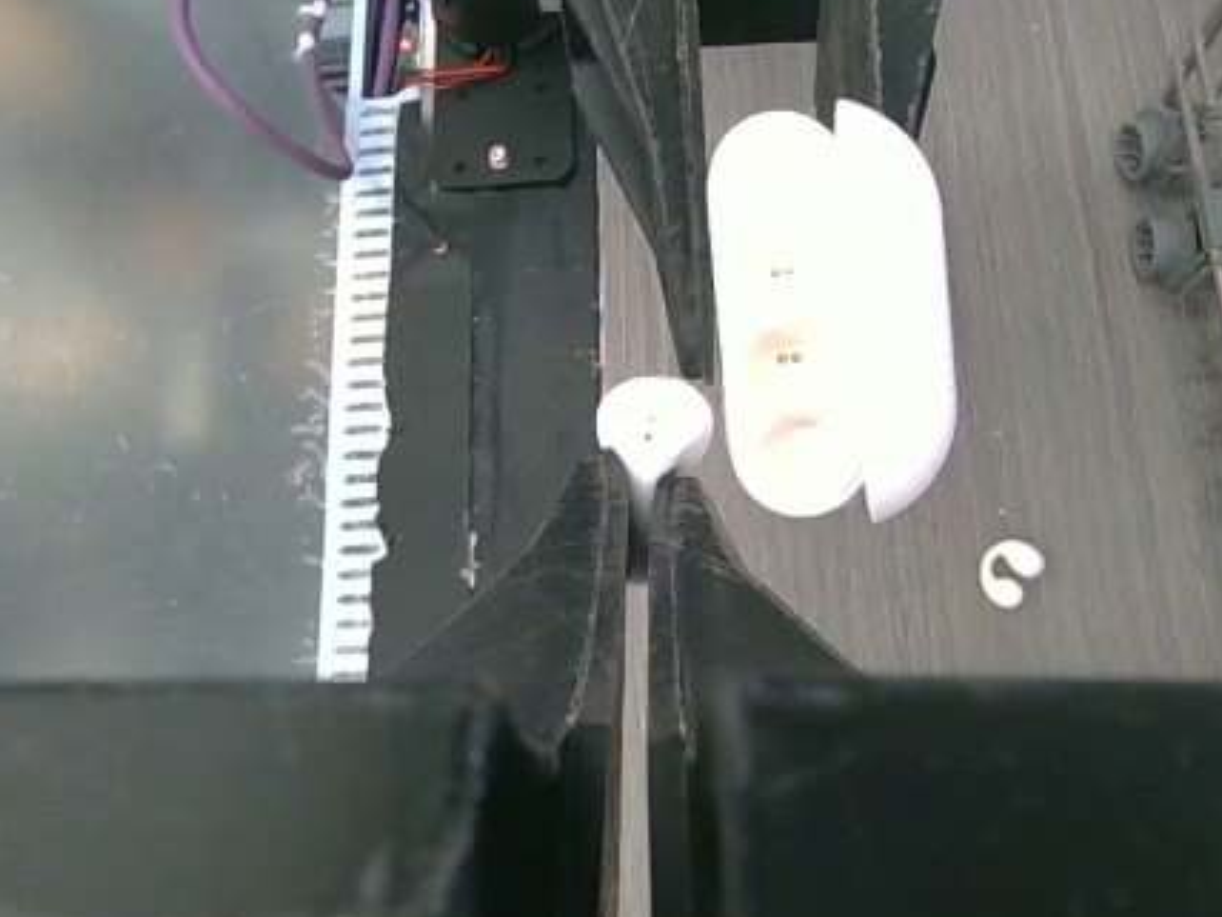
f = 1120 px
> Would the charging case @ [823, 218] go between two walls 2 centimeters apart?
nope
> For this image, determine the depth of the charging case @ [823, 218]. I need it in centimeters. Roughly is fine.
About 18 centimeters.
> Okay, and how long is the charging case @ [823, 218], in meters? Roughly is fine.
Estimated 0.06 meters.
